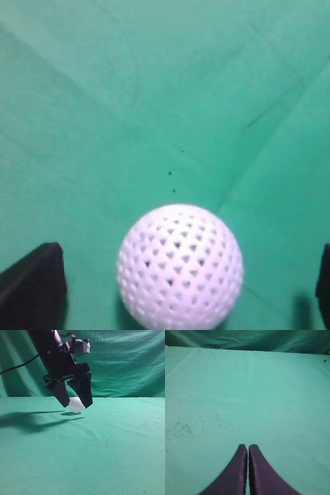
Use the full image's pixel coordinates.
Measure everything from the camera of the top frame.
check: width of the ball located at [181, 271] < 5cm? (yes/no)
yes
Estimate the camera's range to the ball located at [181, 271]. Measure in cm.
10.7cm
